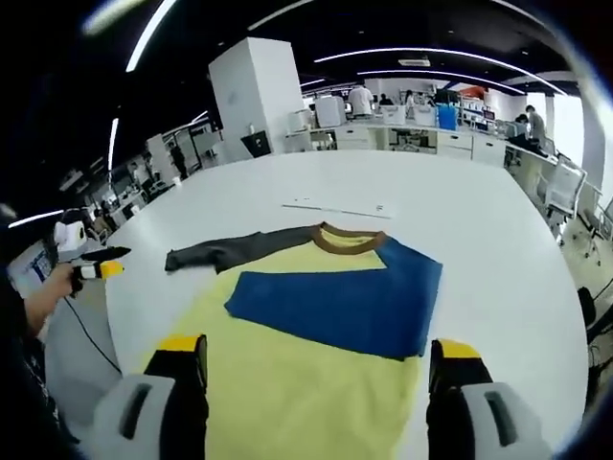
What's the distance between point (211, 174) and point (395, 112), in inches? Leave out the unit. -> 73.8
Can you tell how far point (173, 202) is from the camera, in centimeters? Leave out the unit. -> 94.0
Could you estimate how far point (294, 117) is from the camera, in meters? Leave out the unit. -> 2.228
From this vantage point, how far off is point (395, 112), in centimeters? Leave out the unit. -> 167.3
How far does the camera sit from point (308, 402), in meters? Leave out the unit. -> 0.164
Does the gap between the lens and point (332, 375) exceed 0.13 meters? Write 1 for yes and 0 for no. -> 1
